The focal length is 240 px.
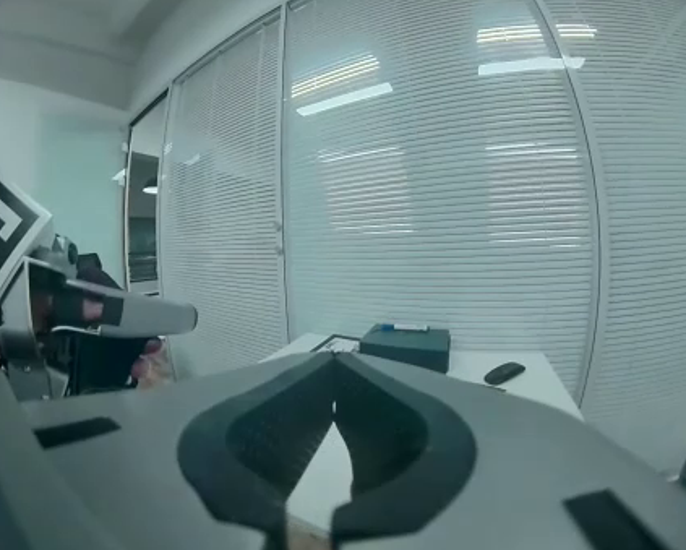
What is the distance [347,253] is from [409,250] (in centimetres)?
21.0

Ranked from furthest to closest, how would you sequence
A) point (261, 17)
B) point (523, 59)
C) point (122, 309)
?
point (261, 17), point (523, 59), point (122, 309)

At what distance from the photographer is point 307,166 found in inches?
33.46

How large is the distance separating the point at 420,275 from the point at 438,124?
472 mm

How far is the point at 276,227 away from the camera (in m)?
0.929

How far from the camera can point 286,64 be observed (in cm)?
82.2

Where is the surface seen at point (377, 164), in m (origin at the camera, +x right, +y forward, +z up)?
(0.113, 0.736, 0.356)

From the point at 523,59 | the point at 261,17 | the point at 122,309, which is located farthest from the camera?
the point at 261,17

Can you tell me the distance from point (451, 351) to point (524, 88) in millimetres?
829

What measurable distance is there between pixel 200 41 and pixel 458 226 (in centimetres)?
197.5

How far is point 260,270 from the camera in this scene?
1010mm

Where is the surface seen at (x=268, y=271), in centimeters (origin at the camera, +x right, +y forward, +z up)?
(-30.7, 98.9, 0.9)

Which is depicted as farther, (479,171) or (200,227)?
(200,227)

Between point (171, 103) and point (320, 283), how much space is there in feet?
5.543

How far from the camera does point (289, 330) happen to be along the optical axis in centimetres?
98.0

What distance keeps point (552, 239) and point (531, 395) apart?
1.340 feet

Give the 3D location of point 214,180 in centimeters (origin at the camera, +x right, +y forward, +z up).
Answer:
(-65.3, 108.8, 45.9)

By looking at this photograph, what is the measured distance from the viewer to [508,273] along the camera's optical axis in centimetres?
62.1

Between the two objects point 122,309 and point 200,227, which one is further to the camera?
point 200,227

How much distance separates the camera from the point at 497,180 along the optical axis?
1.940 feet

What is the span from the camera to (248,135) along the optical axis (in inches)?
37.66

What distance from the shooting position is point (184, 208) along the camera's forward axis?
123.2cm

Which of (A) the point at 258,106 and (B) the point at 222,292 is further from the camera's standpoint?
(B) the point at 222,292
